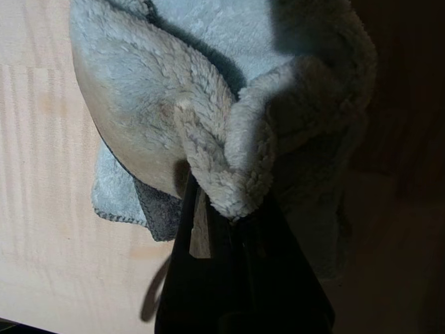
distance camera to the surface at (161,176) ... 13.5 centimeters
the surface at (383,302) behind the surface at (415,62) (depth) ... 4.9 centimeters
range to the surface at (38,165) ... 19.1 centimeters
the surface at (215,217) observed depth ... 9.3 centimeters
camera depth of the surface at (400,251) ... 17.2 centimeters
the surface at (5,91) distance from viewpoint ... 17.6 centimeters
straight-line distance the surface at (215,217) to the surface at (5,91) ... 15.8 centimeters
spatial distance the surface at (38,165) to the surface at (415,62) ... 20.4 centimeters
